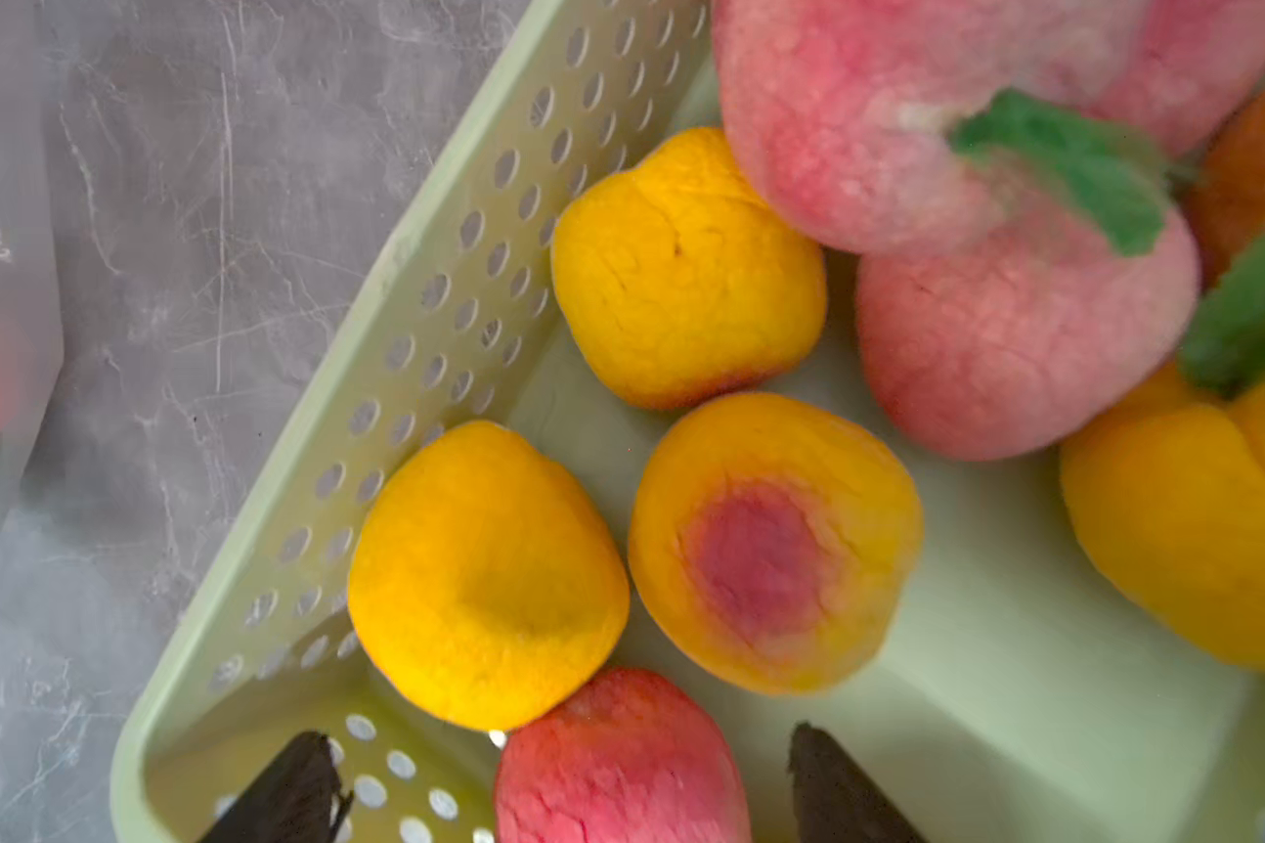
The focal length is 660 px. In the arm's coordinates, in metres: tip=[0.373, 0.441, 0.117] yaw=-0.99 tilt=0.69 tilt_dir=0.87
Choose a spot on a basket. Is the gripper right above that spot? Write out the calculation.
Basket: at (1209, 828)
Going straight down, the gripper lands at: (627, 678)
Error right in the picture ≈ 0.126 m
Error up in the picture ≈ -0.028 m
Picture right, in the arm's axes = (cos(yaw), sin(yaw)) = (cos(-0.99), sin(-0.99)) = (0.549, -0.836)
Picture up, in the arm's axes = (-sin(yaw), cos(yaw)) = (0.836, 0.549)
Move = error right * picture right + error up * picture up = 0.126 * (0.549, -0.836) + (-0.028) * (0.836, 0.549) = (0.046, -0.121) m
Goal = tip + move = (0.373, 0.441) + (0.046, -0.121) = (0.419, 0.320) m
Distance to move = sqrt(0.046^2 + (-0.121)^2) = 0.129 m
Lined up (within 0.02 m)? 0.129 >= 0.02, so no
